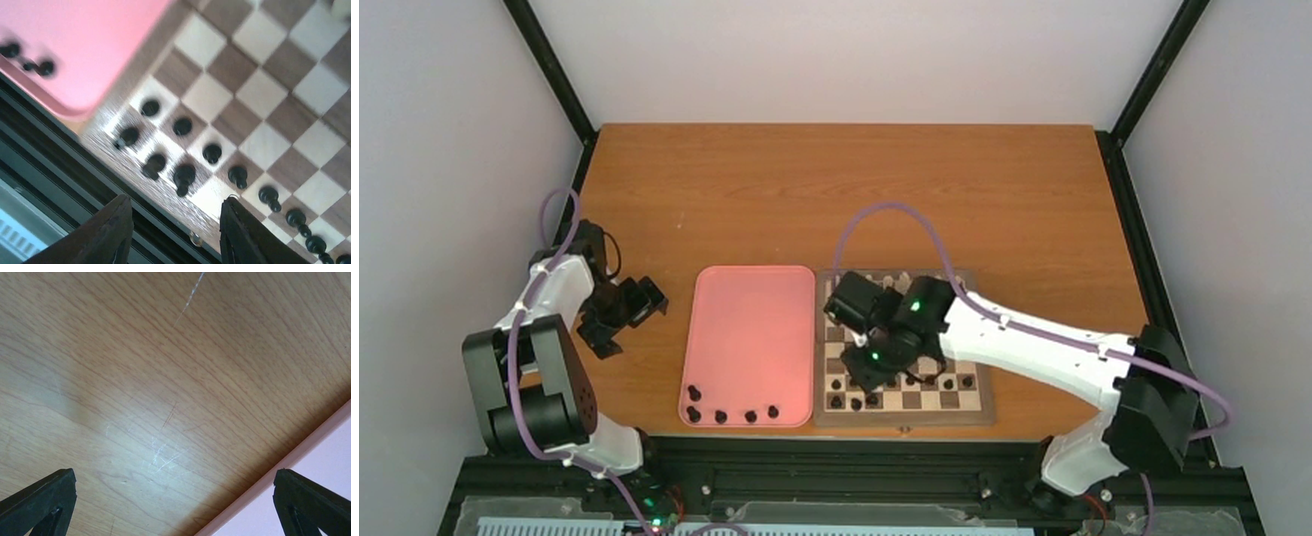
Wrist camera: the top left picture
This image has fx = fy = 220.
How much more must the gripper move forward for its fingers to be level with the black rail at pixel x=82, y=186? I need it in centimetres.
Answer:
10.9 cm
Should you shift left or right to be lined up with the black rail at pixel x=82, y=186?
Answer:
left
